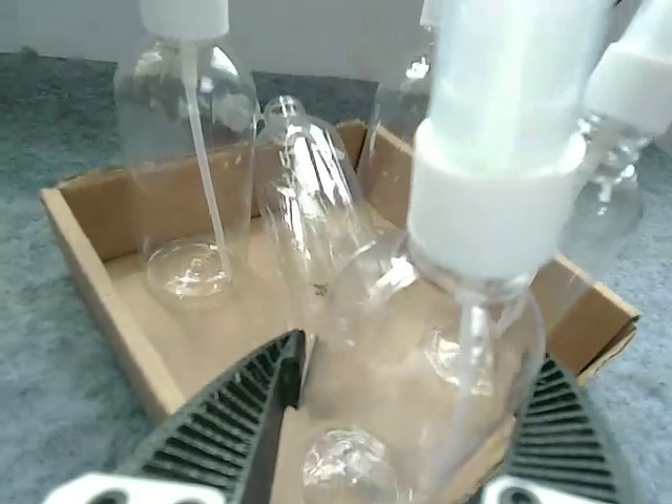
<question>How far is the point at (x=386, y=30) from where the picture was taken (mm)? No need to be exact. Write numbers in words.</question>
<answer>three hundred eighty-six millimetres</answer>
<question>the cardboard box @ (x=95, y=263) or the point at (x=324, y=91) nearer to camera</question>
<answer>the cardboard box @ (x=95, y=263)</answer>
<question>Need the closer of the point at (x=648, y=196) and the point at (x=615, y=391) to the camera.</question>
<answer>the point at (x=615, y=391)</answer>
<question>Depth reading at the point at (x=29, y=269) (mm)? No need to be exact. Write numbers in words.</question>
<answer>one hundred eighty-seven millimetres</answer>
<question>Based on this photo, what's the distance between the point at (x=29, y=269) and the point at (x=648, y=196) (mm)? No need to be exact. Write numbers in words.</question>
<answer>three hundred eighty-four millimetres</answer>
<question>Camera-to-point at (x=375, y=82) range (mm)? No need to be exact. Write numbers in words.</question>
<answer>four hundred ten millimetres</answer>
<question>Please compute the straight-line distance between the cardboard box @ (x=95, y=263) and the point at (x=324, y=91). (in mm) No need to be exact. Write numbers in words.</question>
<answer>two hundred sixty-nine millimetres</answer>
